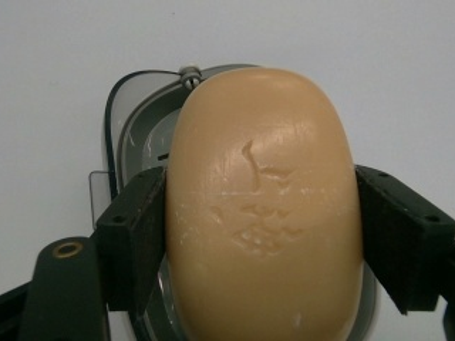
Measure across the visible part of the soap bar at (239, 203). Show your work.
Real size ≈ 5.4 cm
Edge pixels: (167, 203), (359, 203)
Size in pixels = 359 - 167 = 192 px
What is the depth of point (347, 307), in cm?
8.0
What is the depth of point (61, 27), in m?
0.219
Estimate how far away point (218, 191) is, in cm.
8.1
